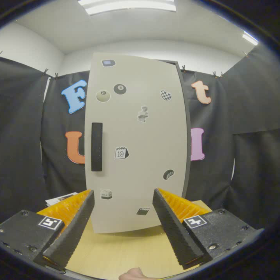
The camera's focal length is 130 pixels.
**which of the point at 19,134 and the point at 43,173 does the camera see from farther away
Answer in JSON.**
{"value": "point at 43,173"}

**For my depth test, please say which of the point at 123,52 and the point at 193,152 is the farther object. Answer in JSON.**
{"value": "point at 123,52"}

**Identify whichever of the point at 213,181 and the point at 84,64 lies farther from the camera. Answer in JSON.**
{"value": "point at 84,64"}

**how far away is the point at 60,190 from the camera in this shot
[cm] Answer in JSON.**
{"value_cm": 86.7}

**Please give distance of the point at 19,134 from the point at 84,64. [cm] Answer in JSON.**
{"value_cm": 136.8}

